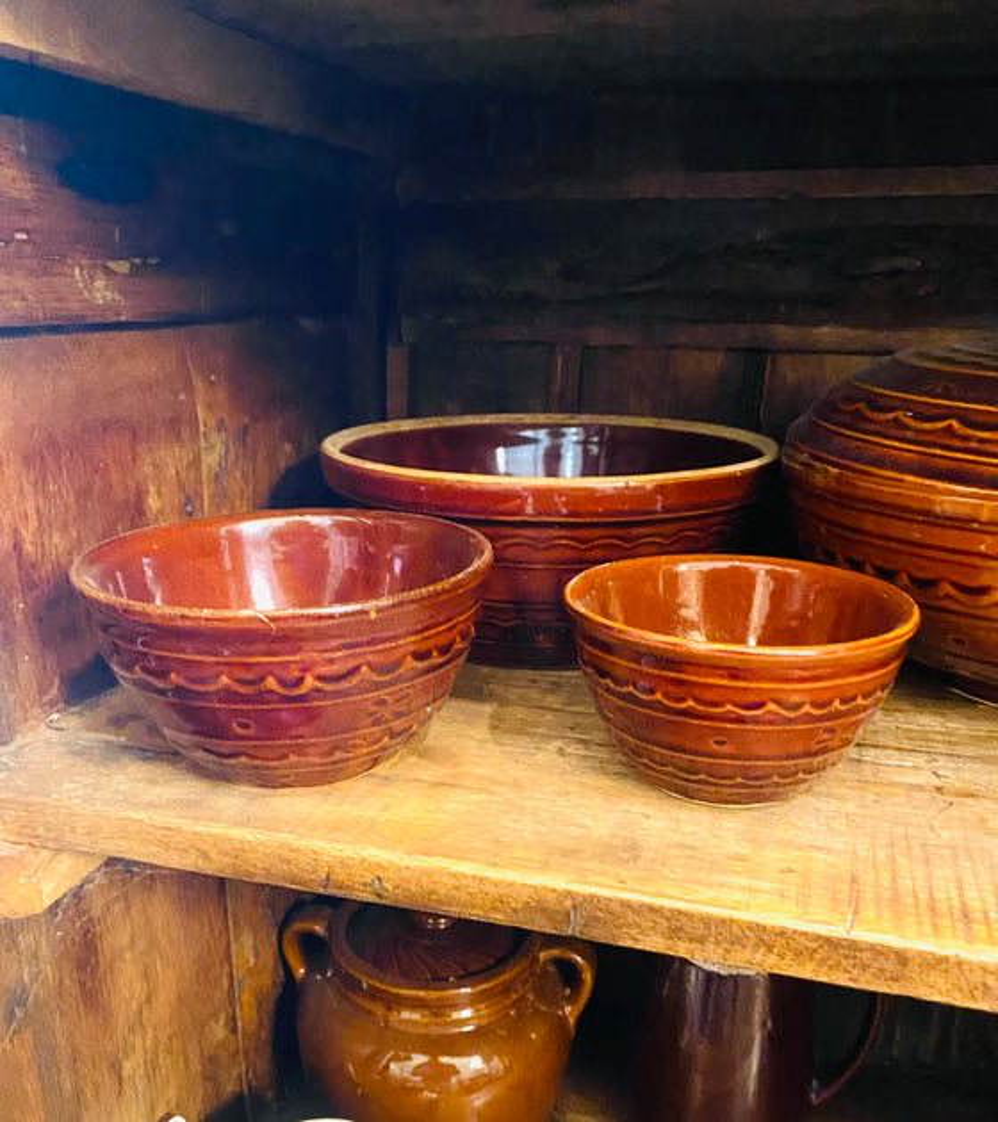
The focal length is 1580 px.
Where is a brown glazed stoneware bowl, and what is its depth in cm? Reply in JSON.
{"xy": [558, 499], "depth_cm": 79.7}
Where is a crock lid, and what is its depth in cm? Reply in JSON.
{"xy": [428, 944], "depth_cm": 88.1}
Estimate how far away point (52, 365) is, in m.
0.781
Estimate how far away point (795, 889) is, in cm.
66.7
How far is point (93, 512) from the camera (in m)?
0.817
